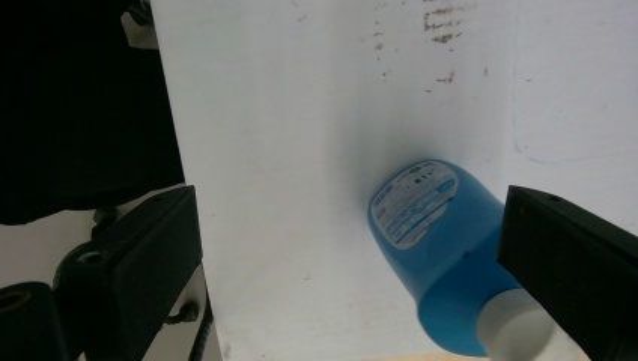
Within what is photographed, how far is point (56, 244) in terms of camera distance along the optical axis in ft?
3.52

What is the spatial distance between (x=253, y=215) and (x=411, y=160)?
0.511 ft

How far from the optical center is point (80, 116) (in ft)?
1.30

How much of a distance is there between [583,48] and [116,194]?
0.55m

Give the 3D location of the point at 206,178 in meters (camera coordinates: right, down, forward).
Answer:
(-0.103, -0.002, 0.301)

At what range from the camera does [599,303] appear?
66 mm

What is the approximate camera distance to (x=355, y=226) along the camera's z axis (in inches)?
12.33

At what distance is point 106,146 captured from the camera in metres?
0.41

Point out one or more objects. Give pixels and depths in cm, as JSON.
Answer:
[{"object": "pale printed label", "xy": [414, 203], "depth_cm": 23.2}, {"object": "cap", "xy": [527, 328], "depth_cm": 12.2}]

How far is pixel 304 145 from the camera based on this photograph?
29.5 cm

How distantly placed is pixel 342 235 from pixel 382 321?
10.5 centimetres

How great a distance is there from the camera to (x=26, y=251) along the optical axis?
3.543 feet

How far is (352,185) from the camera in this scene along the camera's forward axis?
304 millimetres

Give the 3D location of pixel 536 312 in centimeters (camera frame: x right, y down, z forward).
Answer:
(8.1, 4.9, 12.1)

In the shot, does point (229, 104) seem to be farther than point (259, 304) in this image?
No

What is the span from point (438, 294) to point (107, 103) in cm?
43.3

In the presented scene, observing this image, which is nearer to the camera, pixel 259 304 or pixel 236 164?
pixel 236 164

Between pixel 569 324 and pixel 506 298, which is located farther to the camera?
pixel 506 298
